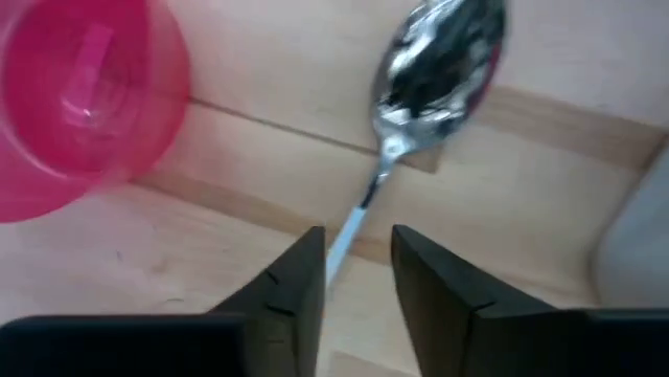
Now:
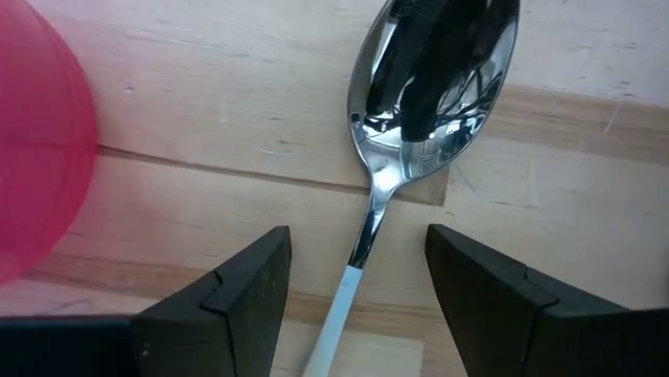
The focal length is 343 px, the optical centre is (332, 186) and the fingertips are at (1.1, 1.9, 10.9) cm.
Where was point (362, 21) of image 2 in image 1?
[393, 22]
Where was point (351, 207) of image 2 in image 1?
[365, 165]
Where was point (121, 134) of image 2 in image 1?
[206, 90]
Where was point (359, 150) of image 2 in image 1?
[375, 122]
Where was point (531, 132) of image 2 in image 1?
[514, 125]
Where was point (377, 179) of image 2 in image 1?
[386, 146]
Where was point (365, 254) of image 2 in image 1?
[371, 200]
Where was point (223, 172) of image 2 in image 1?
[276, 126]
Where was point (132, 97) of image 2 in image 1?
[217, 63]
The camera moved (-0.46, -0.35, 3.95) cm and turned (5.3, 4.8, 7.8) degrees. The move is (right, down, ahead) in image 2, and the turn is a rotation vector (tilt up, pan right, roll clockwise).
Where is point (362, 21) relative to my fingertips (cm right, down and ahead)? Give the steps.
In image 1: (393, 22)
Lens distortion: small
Without the rotation = (393, 22) rotated by (-5.3, -4.8, -7.8) degrees = (342, 56)
Disparity in y = 56 - 21 = 35 px
Pixels from centre = 56 - 186 = -130 px
Depth = (focal length · move down - pixels from centre · move ahead) / disparity = (343 · (-0.35) - (-130) · 3.95) / 35 = (-120.05 - (-513.5)) / 35 = 393.45 / 35 = 11.2 cm
Right of the camera = (x - centre x) · depth / focal length = (362 - 332) · 11.2 / 343 = 1.0 cm
Down from the camera = (y - centre y) · depth / focal length = (21 - 186) · 11.2 / 343 = -5.4 cm
From the fingertips = (right, down, depth) - fingertips = (1.0, -5.4, 11.2) - (1.1, 1.9, 10.9) = (-0.1, -7.3, 0.3) cm
Would the fingertips close on that exact spot? no
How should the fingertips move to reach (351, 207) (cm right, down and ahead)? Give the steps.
In image 1: (365, 165)
Lens distortion: small
Without the rotation = (365, 165) rotated by (-5.3, -4.8, -7.8) degrees = (335, 194)
Disparity in x = 335 - 351 = -16 px
Pixels from centre = 335 - 332 = 3 px
Depth = (focal length · move right - pixels from centre · move ahead) / disparity = (343 · (-0.46) - 3 · 3.95) / (-16) = (-157.78 - 11.85) / (-16) = -169.63 / (-16) = 10.6 cm
Right of the camera = (x - centre x) · depth / focal length = (351 - 332) · 10.6 / 343 = 0.6 cm
Down from the camera = (y - centre y) · depth / focal length = (207 - 186) · 10.6 / 343 = 0.6 cm
From the fingertips = (right, down, depth) - fingertips = (0.6, 0.6, 10.6) - (1.1, 1.9, 10.9) = (-0.5, -1.3, -0.3) cm
Would the fingertips close on that exact spot? maybe
